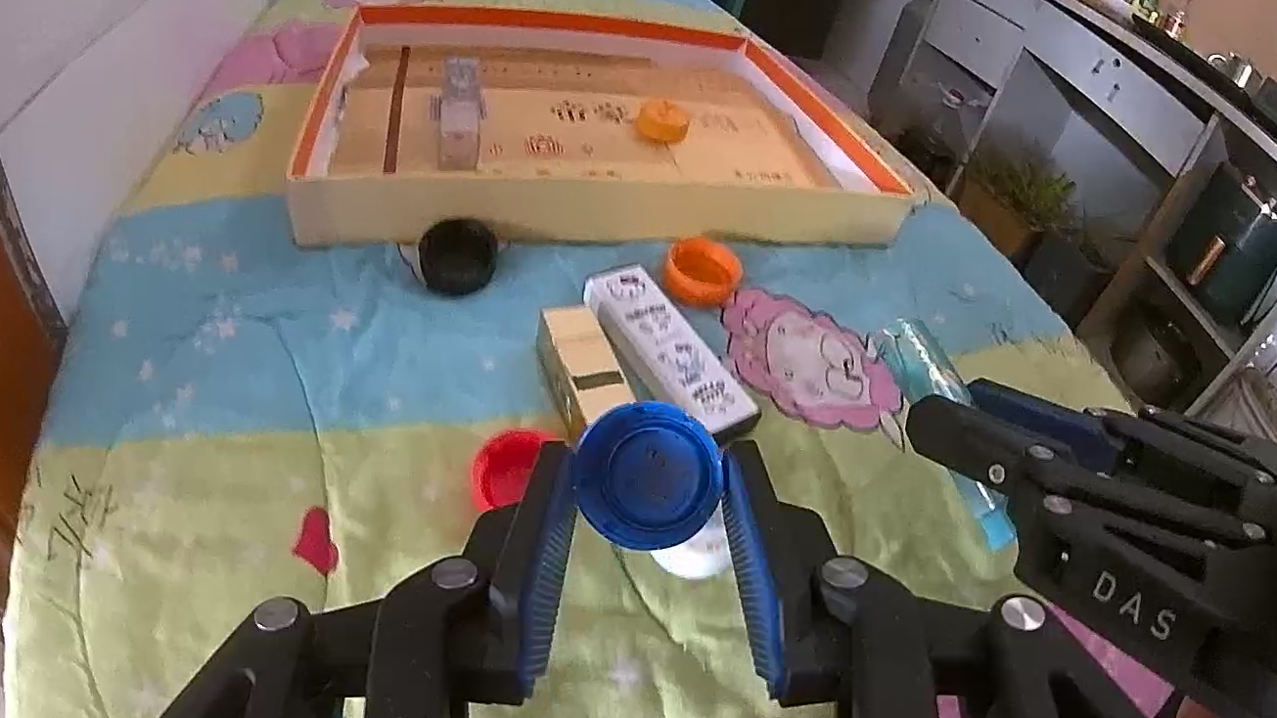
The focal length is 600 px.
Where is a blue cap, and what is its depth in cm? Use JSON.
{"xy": [645, 469], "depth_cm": 11.9}
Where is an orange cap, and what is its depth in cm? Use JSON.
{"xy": [705, 270], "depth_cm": 25.3}
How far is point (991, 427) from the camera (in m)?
0.141
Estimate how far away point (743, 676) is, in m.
0.136
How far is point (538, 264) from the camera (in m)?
0.235
